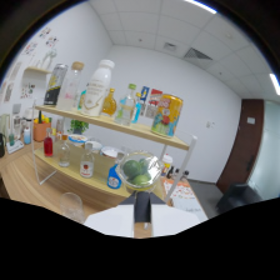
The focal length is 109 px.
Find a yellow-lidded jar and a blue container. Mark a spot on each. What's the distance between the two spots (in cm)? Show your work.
Yellow-lidded jar: at (165, 115), depth ≈ 21.9 cm
Blue container: at (114, 176), depth ≈ 25.7 cm
Gap in the image plane ≈ 18.4 cm
Depth gap = 25.7 - 21.9 = 3.8 cm
Total distance = sqrt(gap in the image plane^2 + depth gap^2) = sqrt(18.4^2 + 3.8^2) = 18.8 cm
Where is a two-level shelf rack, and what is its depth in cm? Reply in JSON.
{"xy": [115, 128], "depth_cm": 21.4}
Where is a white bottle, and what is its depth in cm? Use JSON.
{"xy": [98, 86], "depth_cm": 21.1}
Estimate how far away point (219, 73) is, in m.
1.480
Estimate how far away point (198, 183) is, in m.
2.247
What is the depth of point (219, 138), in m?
2.046
